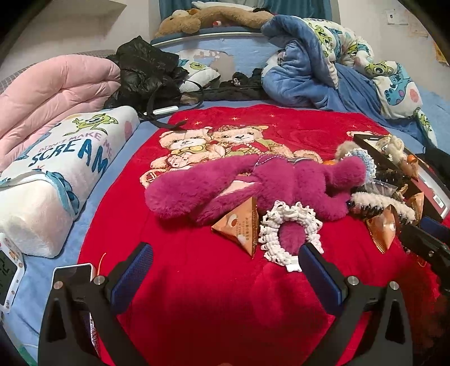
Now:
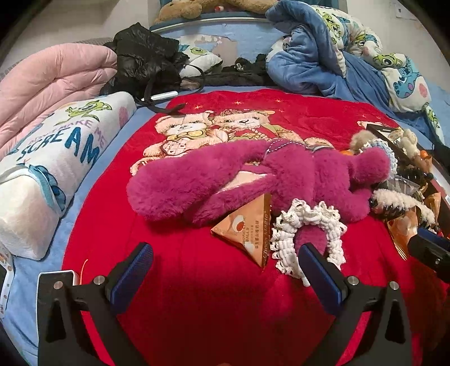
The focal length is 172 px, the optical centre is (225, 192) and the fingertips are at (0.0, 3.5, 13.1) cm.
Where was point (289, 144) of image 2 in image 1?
[274, 158]
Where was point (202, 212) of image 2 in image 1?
[205, 213]
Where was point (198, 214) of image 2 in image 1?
[201, 214]
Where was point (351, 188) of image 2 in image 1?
[328, 192]
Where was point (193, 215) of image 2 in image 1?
[197, 215]
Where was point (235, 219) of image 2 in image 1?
[230, 217]
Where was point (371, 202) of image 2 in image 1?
[349, 203]
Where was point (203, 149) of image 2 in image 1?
[204, 163]
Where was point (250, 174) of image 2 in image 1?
[242, 183]
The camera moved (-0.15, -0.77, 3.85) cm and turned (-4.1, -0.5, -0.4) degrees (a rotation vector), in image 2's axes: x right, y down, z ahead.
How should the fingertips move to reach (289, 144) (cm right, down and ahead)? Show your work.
Same point in image 1: (274, 158)
Lens distortion: too large to triangulate
Depth ≈ 14.4 cm
Right of the camera ≈ 5.8 cm
Down from the camera ≈ -4.3 cm
Offset = (right, down, depth) − fingertips = (5.8, -4.3, 14.4) − (0.0, 3.5, 13.1) = (5.8, -7.8, 1.3) cm
If I closed now, would that point be between the fingertips? no
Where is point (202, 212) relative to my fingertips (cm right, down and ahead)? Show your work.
Same point in image 1: (205, 213)
Lens distortion: small
With the camera's turn undone = (205, 213) rotated by (4.1, 0.5, 0.4) degrees = (207, 200)
Shift in y = 200 − 212 = -12 px
Pixels from centre = 200 − 192 = 8 px
Depth = (focal length × move down − pixels from centre × move ahead) ÷ shift = (172 × (-0.77) − 8 × 3.85) ÷ (-12) = (-132.44 − 30.8) ÷ (-12) = -163.24 ÷ (-12) = 13.6 cm
Right of the camera = (x − centre x) × depth ÷ focal length = (202 − 225) × 13.6 ÷ 172 = -1.8 cm
Down from the camera = (y − centre y) × depth ÷ focal length = (212 − 192) × 13.6 ÷ 172 = 1.6 cm
Offset = (right, down, depth) − fingertips = (-1.8, 1.6, 13.6) − (0.0, 3.5, 13.1) = (-1.8, -1.9, 0.5) cm
If I closed now, would that point be between the fingertips? maybe
